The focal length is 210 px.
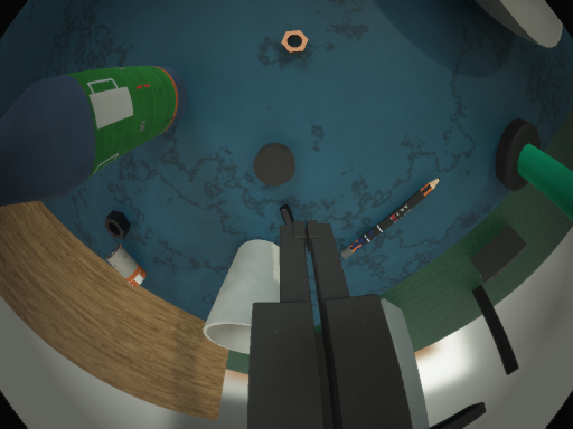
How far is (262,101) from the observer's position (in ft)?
0.461

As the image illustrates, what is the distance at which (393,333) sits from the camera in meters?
1.357

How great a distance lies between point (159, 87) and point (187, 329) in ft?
1.953

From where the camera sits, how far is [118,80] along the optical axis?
6.7 cm

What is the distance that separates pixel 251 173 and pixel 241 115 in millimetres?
51

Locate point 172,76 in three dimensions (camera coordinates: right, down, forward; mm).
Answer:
(-85, -103, 116)

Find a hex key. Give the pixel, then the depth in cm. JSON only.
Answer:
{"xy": [287, 215], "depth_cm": 19.0}

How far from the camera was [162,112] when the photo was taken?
0.111m

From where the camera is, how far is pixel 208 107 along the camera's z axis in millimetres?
143

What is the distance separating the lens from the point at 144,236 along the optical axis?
22.7 centimetres

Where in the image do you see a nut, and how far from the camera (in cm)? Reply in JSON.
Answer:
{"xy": [294, 35], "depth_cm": 10.6}

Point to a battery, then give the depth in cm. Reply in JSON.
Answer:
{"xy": [127, 266], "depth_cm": 23.2}

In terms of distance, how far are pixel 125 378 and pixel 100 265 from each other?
1.002 feet

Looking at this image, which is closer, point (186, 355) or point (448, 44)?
point (448, 44)

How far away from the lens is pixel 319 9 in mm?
96

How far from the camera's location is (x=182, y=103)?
134 mm

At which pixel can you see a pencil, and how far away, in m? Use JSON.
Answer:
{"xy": [391, 219], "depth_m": 0.189}

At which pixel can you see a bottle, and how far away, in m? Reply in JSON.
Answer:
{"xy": [88, 130], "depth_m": 0.055}

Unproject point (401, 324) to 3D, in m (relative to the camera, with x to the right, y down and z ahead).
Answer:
(1.082, 1.039, 1.575)

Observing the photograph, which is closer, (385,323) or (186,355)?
(385,323)

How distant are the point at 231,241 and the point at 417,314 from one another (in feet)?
8.547

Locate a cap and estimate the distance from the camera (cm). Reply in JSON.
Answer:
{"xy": [274, 164], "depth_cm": 15.7}

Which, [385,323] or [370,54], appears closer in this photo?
[385,323]
